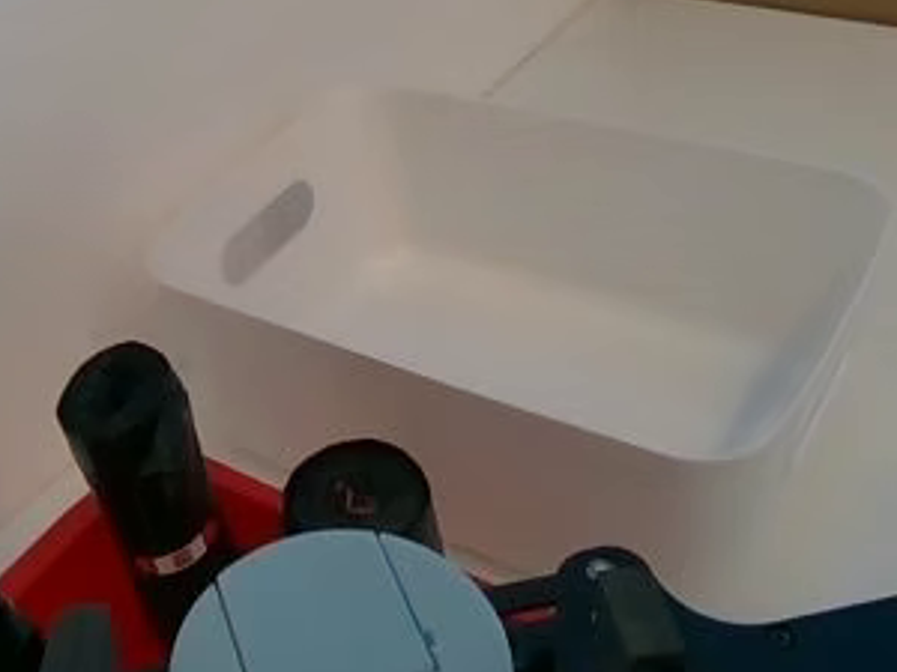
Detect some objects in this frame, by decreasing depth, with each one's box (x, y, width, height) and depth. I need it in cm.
1. white plastic bin: [152, 93, 736, 477], 63.4 cm
2. black bottle: [57, 340, 179, 305], 40.3 cm
3. black bottle: [284, 439, 159, 114], 35.9 cm

